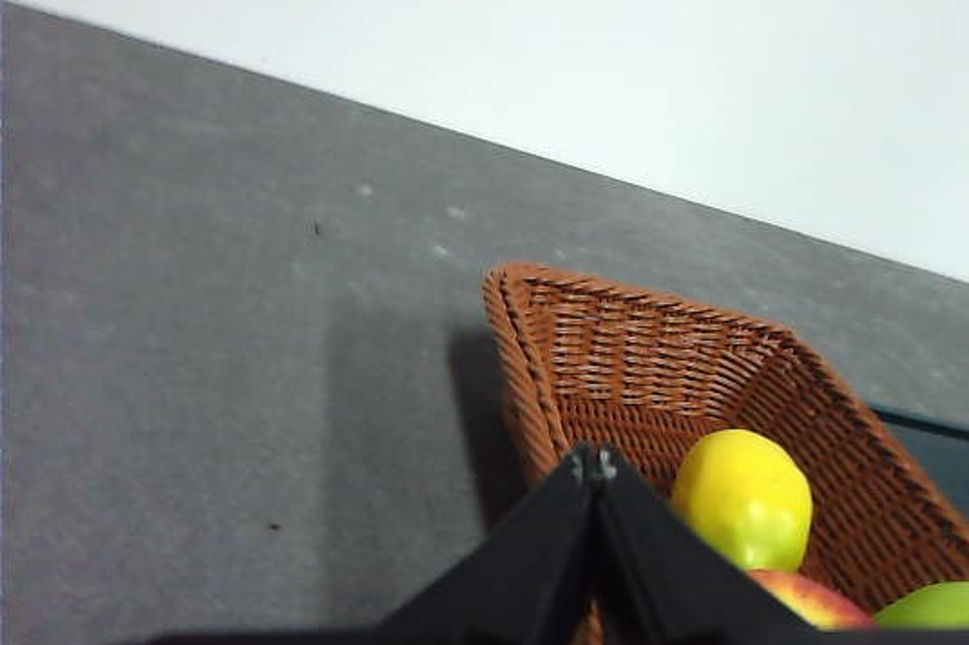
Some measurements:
A caption banner slides in from one edge of the photo. From which edge, bottom or top, must it come to cover the lemon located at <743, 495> before the red apple? -> top
If the photo were flipped upside down, which of the lemon or the red apple would end up nearer the top edge? -> the red apple
If the brown woven wicker basket located at <638, 368> had to be moved to sit on the centre marker, should it go left or right? -> left
